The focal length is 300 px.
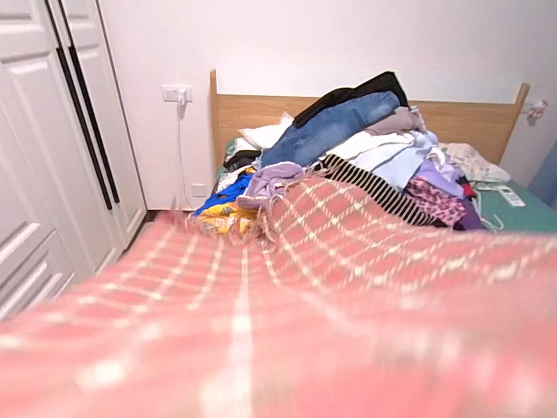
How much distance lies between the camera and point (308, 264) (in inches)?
25.02

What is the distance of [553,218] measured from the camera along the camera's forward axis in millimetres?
1133

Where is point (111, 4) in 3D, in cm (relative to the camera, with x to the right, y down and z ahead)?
(-78.4, -96.0, 139.2)

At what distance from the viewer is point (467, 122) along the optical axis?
70.13 inches

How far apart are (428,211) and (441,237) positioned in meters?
0.513

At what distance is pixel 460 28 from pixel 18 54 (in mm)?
2092

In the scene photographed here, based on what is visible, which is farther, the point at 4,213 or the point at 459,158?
the point at 459,158

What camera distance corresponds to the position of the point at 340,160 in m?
0.923

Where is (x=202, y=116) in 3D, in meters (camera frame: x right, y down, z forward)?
(-0.429, -0.521, 1.670)

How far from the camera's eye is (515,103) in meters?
1.588

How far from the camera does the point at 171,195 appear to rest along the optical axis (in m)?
1.778

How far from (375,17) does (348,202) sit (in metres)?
1.656

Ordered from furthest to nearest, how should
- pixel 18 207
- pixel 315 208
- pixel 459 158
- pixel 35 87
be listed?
pixel 459 158
pixel 35 87
pixel 18 207
pixel 315 208

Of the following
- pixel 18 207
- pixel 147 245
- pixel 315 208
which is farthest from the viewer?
pixel 18 207

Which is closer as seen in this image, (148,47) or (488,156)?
(148,47)

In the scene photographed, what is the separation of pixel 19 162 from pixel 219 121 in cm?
85.3

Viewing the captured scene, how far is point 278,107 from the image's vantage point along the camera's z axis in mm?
1542

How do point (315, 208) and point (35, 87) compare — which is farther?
point (35, 87)

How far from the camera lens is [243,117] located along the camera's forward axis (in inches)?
60.92

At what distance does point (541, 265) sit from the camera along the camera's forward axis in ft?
0.928

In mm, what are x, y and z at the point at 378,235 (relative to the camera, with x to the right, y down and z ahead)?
(204, 53, 604)

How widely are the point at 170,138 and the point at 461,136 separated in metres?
1.740

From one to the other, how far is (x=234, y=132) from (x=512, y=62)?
1521mm
